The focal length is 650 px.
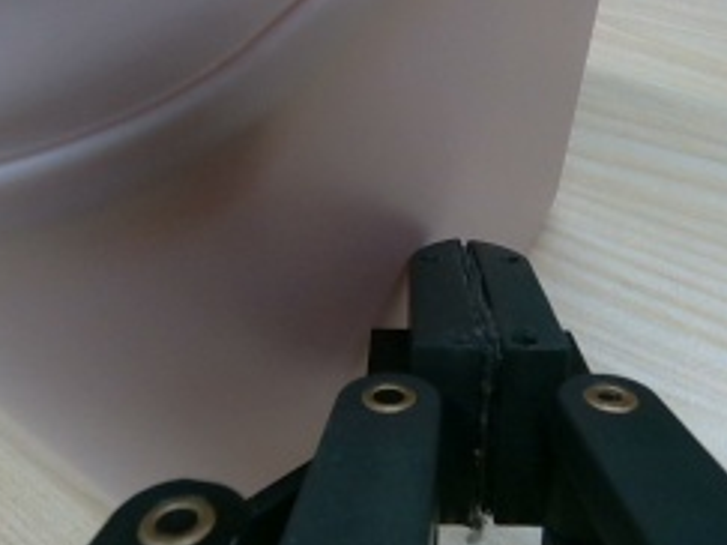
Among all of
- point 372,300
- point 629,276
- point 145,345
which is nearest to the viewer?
point 145,345

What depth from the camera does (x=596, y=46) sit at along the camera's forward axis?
10.15 inches

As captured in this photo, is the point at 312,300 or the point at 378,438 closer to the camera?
the point at 378,438

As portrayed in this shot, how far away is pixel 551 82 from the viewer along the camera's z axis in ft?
0.470

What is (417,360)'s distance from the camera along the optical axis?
0.263 feet

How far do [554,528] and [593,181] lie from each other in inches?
6.13

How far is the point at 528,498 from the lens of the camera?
8.0cm

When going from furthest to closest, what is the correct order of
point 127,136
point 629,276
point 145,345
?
point 629,276
point 145,345
point 127,136

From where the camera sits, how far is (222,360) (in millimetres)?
90

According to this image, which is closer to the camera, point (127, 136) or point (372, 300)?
point (127, 136)

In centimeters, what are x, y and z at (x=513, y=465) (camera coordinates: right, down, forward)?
(1.9, 2.4, 8.0)

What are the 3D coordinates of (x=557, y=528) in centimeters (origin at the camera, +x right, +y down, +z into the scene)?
(2.3, 3.0, 7.6)

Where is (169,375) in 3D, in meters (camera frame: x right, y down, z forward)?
(-0.026, 0.014, 0.088)

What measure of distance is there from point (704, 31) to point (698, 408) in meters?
0.179

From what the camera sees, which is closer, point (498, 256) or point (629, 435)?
point (629, 435)

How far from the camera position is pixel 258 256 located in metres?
0.080

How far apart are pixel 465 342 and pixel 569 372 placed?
14 millimetres

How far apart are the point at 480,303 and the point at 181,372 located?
0.041 metres

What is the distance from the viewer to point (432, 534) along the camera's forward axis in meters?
0.057

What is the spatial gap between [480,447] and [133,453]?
2.21 inches

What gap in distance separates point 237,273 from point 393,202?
0.083ft

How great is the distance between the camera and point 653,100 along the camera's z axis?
0.767ft

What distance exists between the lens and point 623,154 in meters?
0.217
